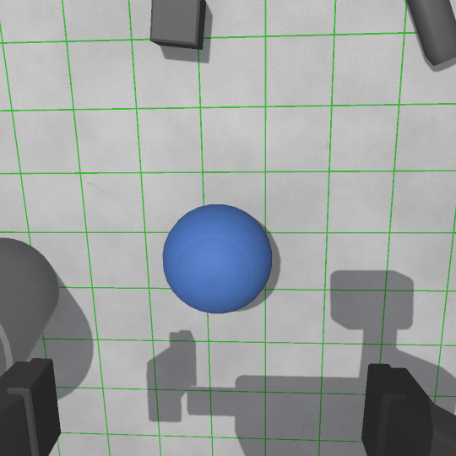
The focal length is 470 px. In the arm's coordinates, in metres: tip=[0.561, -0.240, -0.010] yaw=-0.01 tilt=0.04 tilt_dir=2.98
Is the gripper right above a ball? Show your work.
Ball: at (217, 258)
Where the gripper would land: (230, 290)
Gap right in the picture ≈ -0.006 m
Gap up in the picture ≈ 0.016 m
Picture right, in the arm's axes = (cos(yaw), sin(yaw)) = (cos(-0.01), sin(-0.01)) = (1.000, -0.010)
Picture up, in the arm's axes = (-sin(yaw), cos(yaw)) = (0.010, 1.000)
Move = gap right * picture right + gap up * picture up = -0.006 * (1.000, -0.010) + 0.016 * (0.010, 1.000) = (-0.006, 0.016) m
Target = tip + move = (0.561, -0.240) + (-0.006, 0.016) = (0.555, -0.224) m
Distance to move = sqrt((-0.006)^2 + 0.016^2) = 0.017 m
Lined up (within 0.02 m)? 0.017 < 0.02, so yes
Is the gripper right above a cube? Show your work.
Cube: at (178, 23)
Where the gripper would land: (230, 290)
Gap right in the picture ≈ -0.027 m
Gap up in the picture ≈ 0.121 m
Picture right, in the arm's axes = (cos(yaw), sin(yaw)) = (cos(-0.01), sin(-0.01)) = (1.000, -0.010)
Picture up, in the arm's axes = (-sin(yaw), cos(yaw)) = (0.010, 1.000)
Move = gap right * picture right + gap up * picture up = -0.027 * (1.000, -0.010) + 0.121 * (0.010, 1.000) = (-0.026, 0.121) m
Target = tip + move = (0.561, -0.240) + (-0.026, 0.121) = (0.535, -0.119) m
Distance to move = sqrt((-0.026)^2 + 0.121^2) = 0.124 m
Lined up (within 0.02 m)? 0.124 >= 0.02, so no
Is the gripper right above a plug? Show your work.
Plug: at (437, 29)
Where the gripper would land: (230, 290)
Gap right in the picture ≈ 0.095 m
Gap up in the picture ≈ 0.119 m
Picture right, in the arm's axes = (cos(yaw), sin(yaw)) = (cos(-0.01), sin(-0.01)) = (1.000, -0.010)
Picture up, in the arm's axes = (-sin(yaw), cos(yaw)) = (0.010, 1.000)
Move = gap right * picture right + gap up * picture up = 0.095 * (1.000, -0.010) + 0.119 * (0.010, 1.000) = (0.096, 0.118) m
Target = tip + move = (0.561, -0.240) + (0.096, 0.118) = (0.657, -0.122) m
Distance to move = sqrt(0.096^2 + 0.118^2) = 0.152 m
Lined up (within 0.02 m)? 0.152 >= 0.02, so no
